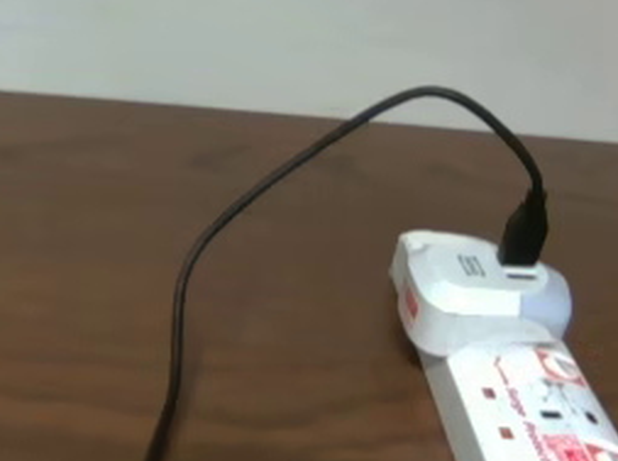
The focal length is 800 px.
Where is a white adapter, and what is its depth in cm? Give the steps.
Position in the image: (487, 310)
Opposite edges: (451, 440), (591, 388)
Size in the image = sqrt((591 - 451)**2 + (440 - 388)**2) = 149 px
True size ~ 6.3 cm
Depth = focal length * true size / size in the image = 800 * 6.3 / 149 = 33.8 cm
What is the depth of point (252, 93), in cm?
59.7
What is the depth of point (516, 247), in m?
0.37
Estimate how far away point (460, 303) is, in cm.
34.4
